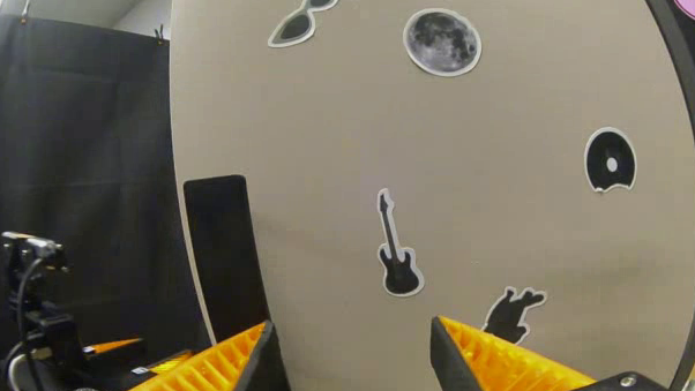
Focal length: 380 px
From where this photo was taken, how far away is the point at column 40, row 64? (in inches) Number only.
31.6

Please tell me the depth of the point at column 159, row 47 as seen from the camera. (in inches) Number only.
33.0

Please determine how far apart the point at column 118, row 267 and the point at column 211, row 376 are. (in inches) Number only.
33.5

